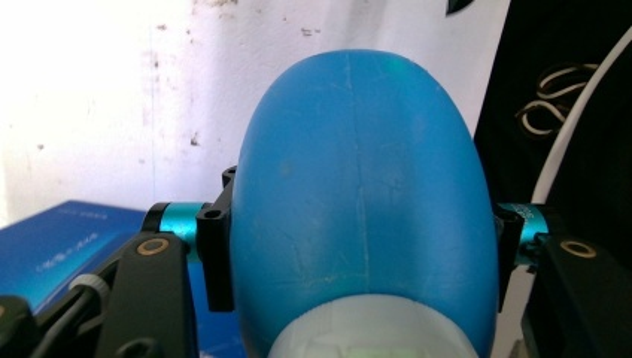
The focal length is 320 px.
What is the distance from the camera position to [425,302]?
0.201 ft

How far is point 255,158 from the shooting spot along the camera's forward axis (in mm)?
76

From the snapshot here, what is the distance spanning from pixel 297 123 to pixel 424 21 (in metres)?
0.247

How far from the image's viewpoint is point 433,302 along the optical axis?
0.201 feet

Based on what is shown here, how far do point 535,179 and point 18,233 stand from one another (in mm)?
522

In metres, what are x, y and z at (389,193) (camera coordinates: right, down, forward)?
(0.015, 0.003, 0.067)

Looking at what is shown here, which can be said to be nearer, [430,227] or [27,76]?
[430,227]

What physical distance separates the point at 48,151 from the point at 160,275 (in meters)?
0.348

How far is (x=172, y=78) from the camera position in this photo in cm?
29.1

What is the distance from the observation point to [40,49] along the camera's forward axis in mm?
289

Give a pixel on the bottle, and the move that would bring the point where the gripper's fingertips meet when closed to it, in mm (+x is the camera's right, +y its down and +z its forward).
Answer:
(365, 194), offset (1, -4, -46)

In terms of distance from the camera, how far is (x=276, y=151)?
0.074 m

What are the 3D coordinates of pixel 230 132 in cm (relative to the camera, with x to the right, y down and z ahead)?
(-8.1, -4.4, 30.3)

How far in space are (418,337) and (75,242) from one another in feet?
0.970

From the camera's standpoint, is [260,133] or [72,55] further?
[72,55]

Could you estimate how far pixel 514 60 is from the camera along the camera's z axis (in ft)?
1.206

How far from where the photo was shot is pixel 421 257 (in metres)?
0.063

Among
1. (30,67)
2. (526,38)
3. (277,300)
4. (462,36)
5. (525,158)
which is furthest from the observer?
(525,158)
